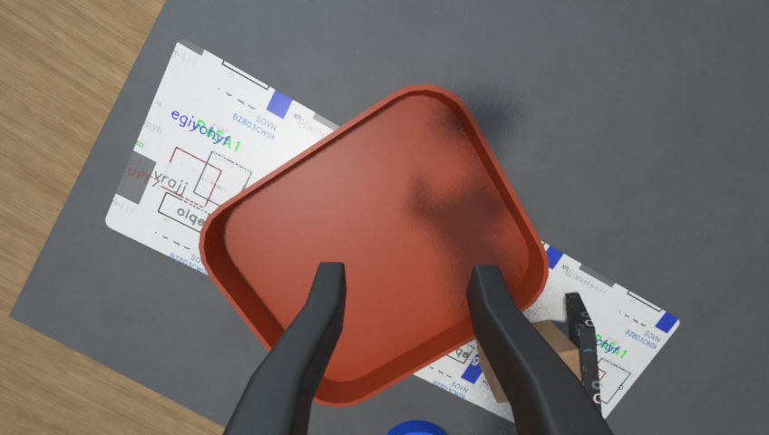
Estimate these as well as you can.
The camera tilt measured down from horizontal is 78 deg.
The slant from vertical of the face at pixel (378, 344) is 90 deg.
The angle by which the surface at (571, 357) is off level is 0 deg.
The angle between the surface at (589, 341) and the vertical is 70 deg.
